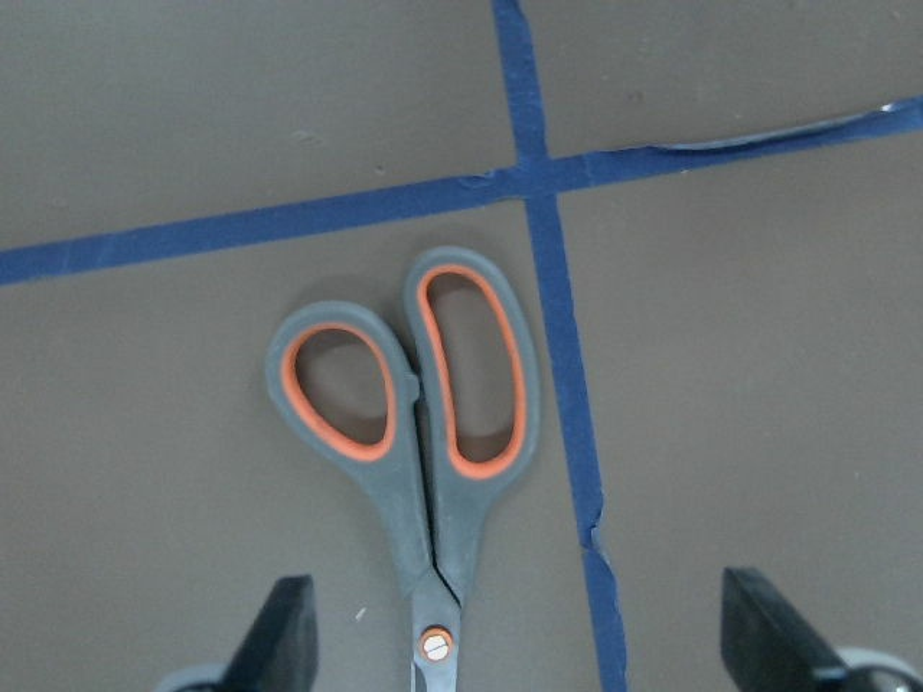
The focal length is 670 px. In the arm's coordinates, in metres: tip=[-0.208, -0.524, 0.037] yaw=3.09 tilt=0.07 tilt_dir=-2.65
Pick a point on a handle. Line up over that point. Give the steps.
Handle: at (466, 489)
Going straight down, the gripper lands at: (494, 520)
Offset right in the picture ≈ -0.009 m
Offset up in the picture ≈ 0.011 m
Picture right, in the arm's axes = (cos(yaw), sin(yaw)) = (cos(3.09), sin(3.09)) = (-0.999, 0.052)
Picture up, in the arm's axes = (-sin(yaw), cos(yaw)) = (-0.052, -0.999)
Move = offset right · picture right + offset up · picture up = -0.009 · (-0.999, 0.052) + 0.011 · (-0.052, -0.999) = (0.008, -0.011) m
Goal = tip + move = (-0.208, -0.524) + (0.008, -0.011) = (-0.200, -0.535) m
Length of the move = √(0.008² + (-0.011)²) = 0.014 m
Lined up to begin with (within 0.02 m)? 0.014 < 0.02, so yes
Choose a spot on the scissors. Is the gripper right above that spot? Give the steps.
Scissors: at (434, 503)
Going straight down, the gripper lands at: (494, 520)
Offset right in the picture ≈ -0.019 m
Offset up in the picture ≈ 0.006 m
Picture right, in the arm's axes = (cos(yaw), sin(yaw)) = (cos(3.09), sin(3.09)) = (-0.999, 0.052)
Picture up, in the arm's axes = (-sin(yaw), cos(yaw)) = (-0.052, -0.999)
Move = offset right · picture right + offset up · picture up = -0.019 · (-0.999, 0.052) + 0.006 · (-0.052, -0.999) = (0.019, -0.007) m
Goal = tip + move = (-0.208, -0.524) + (0.019, -0.007) = (-0.189, -0.531) m
Length of the move = √(0.019² + (-0.007)²) = 0.02025 m
Lined up (within 0.02 m)? 0.02025 ≥ 0.02, so no
